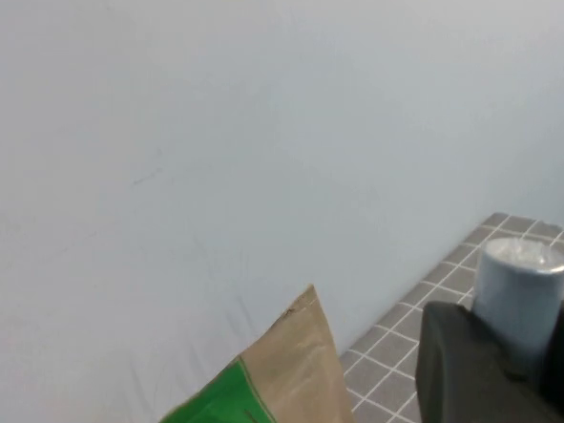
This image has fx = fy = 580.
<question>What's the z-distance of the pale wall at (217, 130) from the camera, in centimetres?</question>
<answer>approx. 47.4 centimetres</answer>
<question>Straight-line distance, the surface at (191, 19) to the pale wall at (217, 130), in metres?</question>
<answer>approx. 0.086 metres</answer>
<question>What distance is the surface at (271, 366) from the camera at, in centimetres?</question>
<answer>approx. 30.1 centimetres</answer>
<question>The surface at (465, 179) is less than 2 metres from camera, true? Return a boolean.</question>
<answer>true</answer>
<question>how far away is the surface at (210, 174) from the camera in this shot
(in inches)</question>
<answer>approx. 18.8 inches</answer>
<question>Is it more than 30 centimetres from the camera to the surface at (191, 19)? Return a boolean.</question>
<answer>true</answer>
